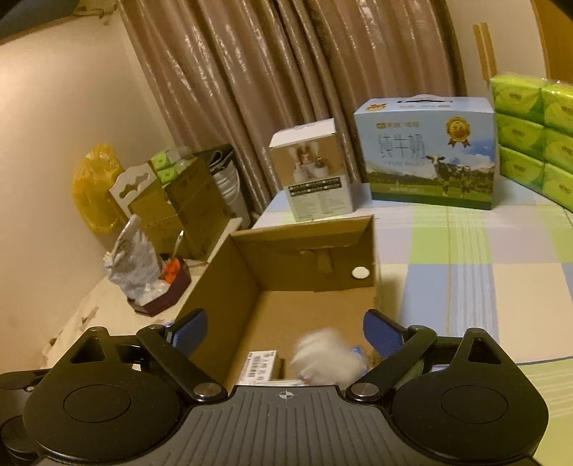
I want to know how far the spot at pixel 176,238 is from the camera.
a: 1142 millimetres
b: 2212 millimetres

a: 1142 millimetres

What distance separates the spot at pixel 335,53 from the camera?
a: 3785 millimetres
b: 1993 millimetres
c: 1049 millimetres

c: 1049 millimetres

Range to the spot at pixel 484,296?
a: 178 millimetres
b: 305 millimetres

b: 305 millimetres

I'd like the distance from the camera to the spot at pixel 458,98.
a: 199 millimetres
b: 391 millimetres

b: 391 millimetres

Camera distance of the spot at pixel 386,168?
a: 507 millimetres
b: 48 millimetres
c: 230 millimetres
d: 105 millimetres

a: 507 millimetres

